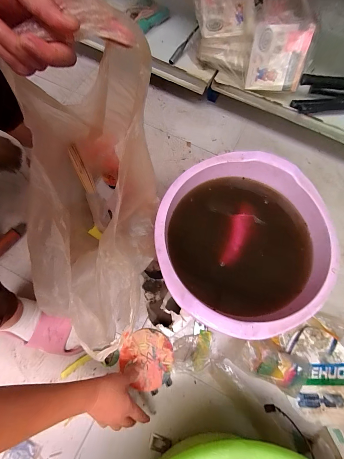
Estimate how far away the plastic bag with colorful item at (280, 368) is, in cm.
50.5
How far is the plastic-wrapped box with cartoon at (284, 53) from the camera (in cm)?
61.6
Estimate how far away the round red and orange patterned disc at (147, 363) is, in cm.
52.5
